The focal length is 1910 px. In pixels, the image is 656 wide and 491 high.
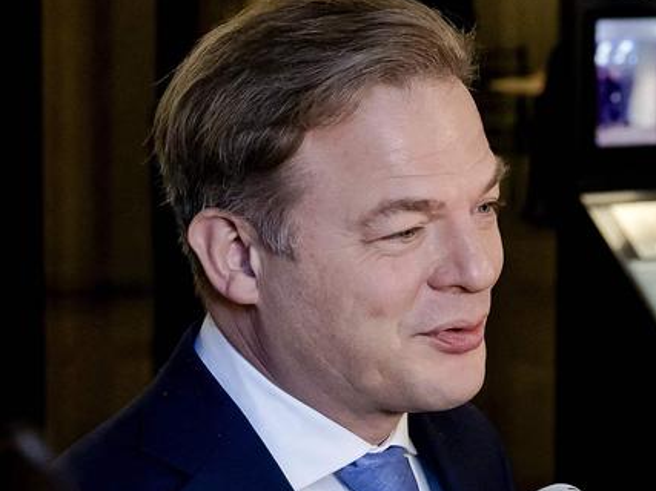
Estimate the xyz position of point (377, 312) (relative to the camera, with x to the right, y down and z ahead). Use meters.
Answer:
(0.04, 0.06, 1.70)

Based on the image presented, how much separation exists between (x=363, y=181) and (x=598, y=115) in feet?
9.31

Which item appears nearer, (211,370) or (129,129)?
(211,370)

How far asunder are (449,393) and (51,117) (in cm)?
331

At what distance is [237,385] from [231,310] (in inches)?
2.9

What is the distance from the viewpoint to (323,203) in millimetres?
1708

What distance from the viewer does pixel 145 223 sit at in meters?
5.16

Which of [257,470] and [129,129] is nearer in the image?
[257,470]

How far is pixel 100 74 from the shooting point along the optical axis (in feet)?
16.5

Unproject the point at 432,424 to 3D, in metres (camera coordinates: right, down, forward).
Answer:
(0.10, 0.18, 1.87)

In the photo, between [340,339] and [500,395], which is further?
[500,395]

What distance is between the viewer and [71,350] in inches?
195

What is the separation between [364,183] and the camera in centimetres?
170

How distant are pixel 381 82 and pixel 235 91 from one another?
0.13m

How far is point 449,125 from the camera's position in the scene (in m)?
1.73

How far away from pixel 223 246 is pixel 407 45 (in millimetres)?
249

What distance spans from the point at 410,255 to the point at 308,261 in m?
0.09

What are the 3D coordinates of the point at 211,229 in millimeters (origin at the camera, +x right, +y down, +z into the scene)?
(-106, -14, 1765)

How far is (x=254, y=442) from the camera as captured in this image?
1.69m

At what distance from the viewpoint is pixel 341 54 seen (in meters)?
1.71

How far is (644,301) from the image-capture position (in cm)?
417
